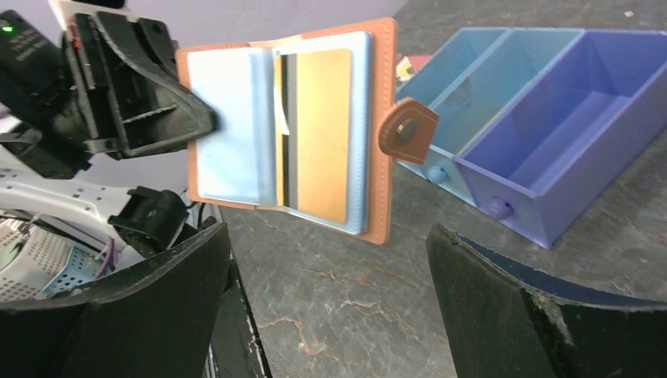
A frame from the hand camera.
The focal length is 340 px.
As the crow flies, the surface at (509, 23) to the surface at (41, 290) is 37.9 inches.
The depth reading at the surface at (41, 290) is 26.4 inches.
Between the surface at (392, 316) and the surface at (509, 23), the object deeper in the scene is the surface at (509, 23).
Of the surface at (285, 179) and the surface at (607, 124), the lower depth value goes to the surface at (285, 179).
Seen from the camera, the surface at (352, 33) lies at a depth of 5.9 inches.
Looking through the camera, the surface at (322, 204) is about 7.1 inches away.
